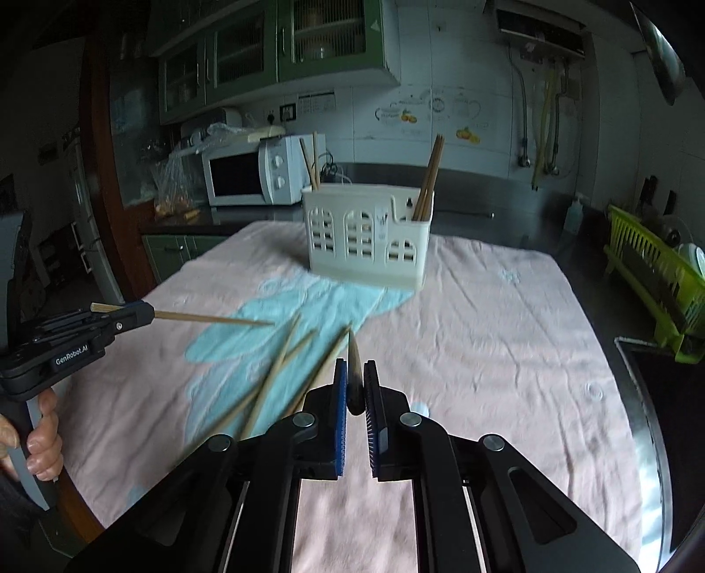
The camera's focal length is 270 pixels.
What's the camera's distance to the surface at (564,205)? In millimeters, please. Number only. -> 822
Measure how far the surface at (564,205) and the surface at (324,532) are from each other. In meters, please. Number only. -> 1.267
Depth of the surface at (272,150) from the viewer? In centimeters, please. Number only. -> 77.5
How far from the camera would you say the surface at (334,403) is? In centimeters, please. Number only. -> 8.4
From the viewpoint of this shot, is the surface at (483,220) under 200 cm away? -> Yes
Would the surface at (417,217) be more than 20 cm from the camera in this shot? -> Yes
